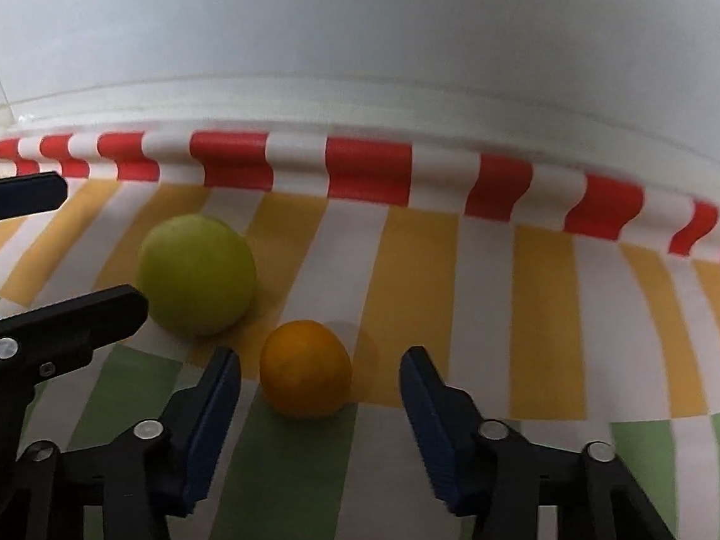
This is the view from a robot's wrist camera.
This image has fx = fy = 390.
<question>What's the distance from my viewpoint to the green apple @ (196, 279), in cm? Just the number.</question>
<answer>13.3</answer>
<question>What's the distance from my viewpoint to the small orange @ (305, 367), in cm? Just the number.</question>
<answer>11.7</answer>
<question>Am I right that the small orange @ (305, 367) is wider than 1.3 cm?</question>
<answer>yes</answer>
